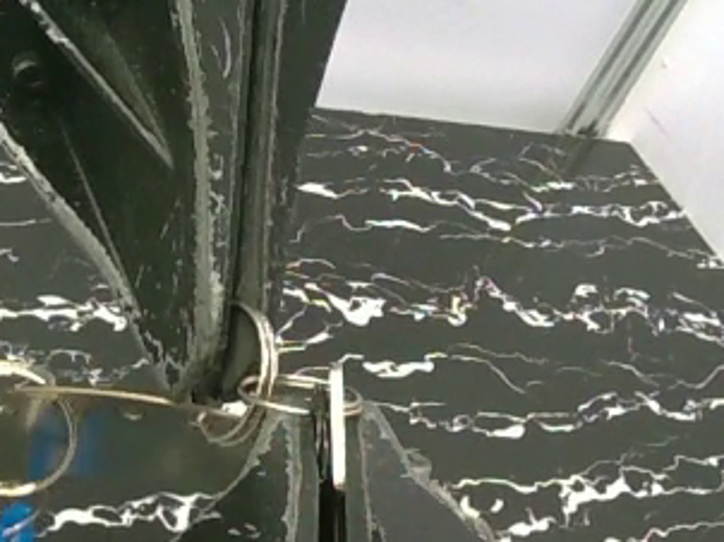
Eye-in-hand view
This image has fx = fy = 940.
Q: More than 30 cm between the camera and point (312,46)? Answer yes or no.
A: No
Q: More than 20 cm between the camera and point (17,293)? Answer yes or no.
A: Yes
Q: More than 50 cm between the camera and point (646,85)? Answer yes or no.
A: Yes
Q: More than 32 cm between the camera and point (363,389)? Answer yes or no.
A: Yes
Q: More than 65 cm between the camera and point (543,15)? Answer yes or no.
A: Yes
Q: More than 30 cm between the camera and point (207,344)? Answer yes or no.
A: No
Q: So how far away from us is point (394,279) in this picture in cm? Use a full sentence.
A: The depth at point (394,279) is 68.5 cm.
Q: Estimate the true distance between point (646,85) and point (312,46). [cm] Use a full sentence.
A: distance from point (646,85) to point (312,46) is roughly 87.8 cm
